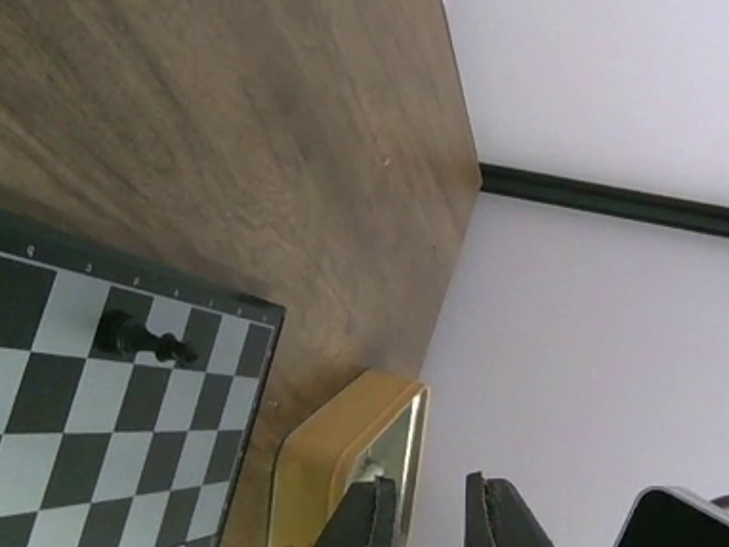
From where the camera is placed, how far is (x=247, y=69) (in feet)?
1.356

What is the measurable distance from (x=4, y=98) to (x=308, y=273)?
0.285 m

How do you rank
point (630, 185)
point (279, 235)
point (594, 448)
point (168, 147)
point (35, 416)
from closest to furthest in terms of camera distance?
point (35, 416) → point (168, 147) → point (279, 235) → point (594, 448) → point (630, 185)

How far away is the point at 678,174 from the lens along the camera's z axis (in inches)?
33.92

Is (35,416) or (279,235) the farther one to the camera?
(279,235)

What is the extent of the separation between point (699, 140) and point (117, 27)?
0.669 m

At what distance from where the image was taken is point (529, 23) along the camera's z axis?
0.720m

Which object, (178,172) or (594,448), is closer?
(178,172)

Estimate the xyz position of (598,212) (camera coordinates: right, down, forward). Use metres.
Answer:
(0.303, -0.079, 0.947)

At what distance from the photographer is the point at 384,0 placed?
558 millimetres

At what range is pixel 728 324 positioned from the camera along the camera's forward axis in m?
0.855

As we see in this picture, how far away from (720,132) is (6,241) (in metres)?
0.720

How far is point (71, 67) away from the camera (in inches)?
11.83

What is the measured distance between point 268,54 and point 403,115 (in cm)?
23.8

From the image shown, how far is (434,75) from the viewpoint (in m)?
0.696

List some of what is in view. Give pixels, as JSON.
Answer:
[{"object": "tan tin", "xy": [350, 475]}]

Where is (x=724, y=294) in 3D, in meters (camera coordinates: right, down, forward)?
(0.435, 0.026, 0.871)

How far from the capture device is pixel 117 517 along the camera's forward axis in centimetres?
36.6
